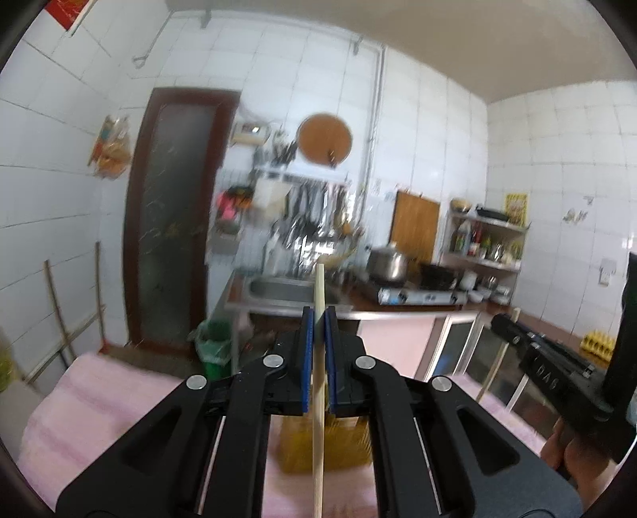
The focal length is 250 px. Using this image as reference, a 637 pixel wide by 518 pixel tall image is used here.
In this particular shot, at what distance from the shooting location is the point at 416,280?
1.527 m

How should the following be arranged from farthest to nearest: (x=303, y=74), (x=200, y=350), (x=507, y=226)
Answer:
(x=507, y=226)
(x=303, y=74)
(x=200, y=350)

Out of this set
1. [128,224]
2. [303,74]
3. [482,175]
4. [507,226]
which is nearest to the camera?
[128,224]

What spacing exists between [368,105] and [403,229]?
3.144 ft

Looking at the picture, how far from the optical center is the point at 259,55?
4.154 feet

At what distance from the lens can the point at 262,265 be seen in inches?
59.19

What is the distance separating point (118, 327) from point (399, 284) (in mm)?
2003

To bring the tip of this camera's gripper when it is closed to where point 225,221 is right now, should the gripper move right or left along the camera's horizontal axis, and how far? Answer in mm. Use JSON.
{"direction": "left", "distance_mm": 526}

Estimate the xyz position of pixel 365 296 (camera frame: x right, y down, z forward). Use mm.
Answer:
(265, 242, 1355)

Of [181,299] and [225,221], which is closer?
[225,221]

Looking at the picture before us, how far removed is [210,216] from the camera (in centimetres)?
141.0

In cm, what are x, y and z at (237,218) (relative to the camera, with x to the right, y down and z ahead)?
(-49.2, -21.0, 142.9)

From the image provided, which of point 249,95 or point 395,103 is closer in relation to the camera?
point 249,95

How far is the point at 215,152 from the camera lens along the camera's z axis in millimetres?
1344

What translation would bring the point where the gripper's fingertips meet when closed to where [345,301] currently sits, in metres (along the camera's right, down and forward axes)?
(0.140, 0.208, 1.112)

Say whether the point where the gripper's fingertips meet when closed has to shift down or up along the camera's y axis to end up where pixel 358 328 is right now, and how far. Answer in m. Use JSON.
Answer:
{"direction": "down", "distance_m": 0.325}

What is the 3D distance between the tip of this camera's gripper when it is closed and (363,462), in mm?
352

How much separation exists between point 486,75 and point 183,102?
247.0 cm

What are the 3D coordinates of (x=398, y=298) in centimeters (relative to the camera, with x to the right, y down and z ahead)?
(41.9, 23.5, 122.6)

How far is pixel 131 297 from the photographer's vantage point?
134.6 centimetres

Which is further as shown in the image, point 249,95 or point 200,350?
point 249,95

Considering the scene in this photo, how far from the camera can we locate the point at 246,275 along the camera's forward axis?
1.376 m

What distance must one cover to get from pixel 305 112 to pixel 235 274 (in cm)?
111.6

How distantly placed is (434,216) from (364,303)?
1.037 meters

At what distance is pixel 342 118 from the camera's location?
4.924ft

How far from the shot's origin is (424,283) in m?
1.496

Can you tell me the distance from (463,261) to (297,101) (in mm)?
1876
